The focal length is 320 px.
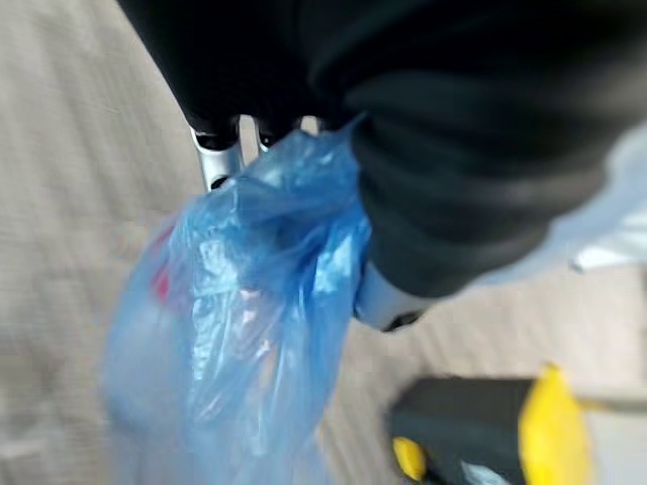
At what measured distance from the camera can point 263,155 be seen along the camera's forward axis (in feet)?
0.358

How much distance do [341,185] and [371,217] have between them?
0.92 inches

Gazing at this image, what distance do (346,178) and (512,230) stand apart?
5.1cm

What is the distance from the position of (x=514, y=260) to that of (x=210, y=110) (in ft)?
0.352

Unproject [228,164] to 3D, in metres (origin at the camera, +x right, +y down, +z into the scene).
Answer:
(-0.045, -0.043, 0.140)

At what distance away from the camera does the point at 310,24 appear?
0.221 feet

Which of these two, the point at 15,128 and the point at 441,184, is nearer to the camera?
the point at 441,184

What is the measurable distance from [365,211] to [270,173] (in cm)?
3.6

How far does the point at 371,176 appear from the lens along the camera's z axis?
0.075m

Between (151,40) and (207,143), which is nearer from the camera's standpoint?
(151,40)

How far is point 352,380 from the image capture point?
2.554 feet

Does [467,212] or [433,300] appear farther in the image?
[433,300]

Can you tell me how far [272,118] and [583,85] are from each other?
3.67 inches

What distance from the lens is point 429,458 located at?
3.004 ft

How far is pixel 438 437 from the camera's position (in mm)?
862

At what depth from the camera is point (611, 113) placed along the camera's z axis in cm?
5.1

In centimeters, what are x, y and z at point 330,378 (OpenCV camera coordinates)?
(0.0, 4.9, 13.0)

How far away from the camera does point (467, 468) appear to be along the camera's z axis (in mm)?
867

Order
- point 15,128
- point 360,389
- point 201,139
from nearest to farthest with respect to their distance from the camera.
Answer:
1. point 201,139
2. point 15,128
3. point 360,389

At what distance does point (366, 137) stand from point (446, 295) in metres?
0.050

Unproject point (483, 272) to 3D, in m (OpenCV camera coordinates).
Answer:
(0.040, 0.003, 0.082)

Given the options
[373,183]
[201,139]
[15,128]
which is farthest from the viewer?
[15,128]

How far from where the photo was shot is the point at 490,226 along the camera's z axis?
2.70 inches
